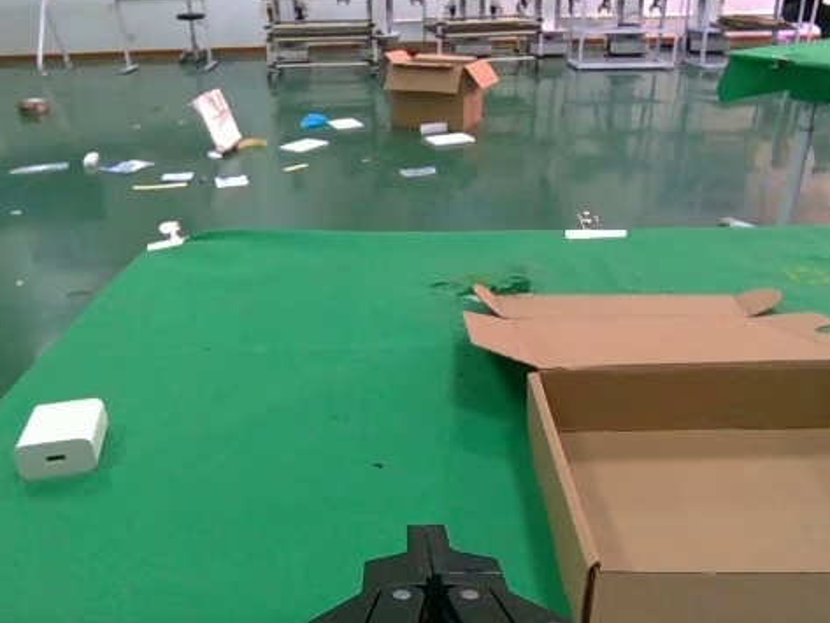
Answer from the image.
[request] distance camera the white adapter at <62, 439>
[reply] About 46.5cm from the camera.
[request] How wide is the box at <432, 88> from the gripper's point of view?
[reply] About 36.2cm across.
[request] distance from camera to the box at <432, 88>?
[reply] Around 391.3cm.
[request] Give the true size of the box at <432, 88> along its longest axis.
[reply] That's around 56.1cm.
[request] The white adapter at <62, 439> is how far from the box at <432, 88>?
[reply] Best guess: 370.0cm.
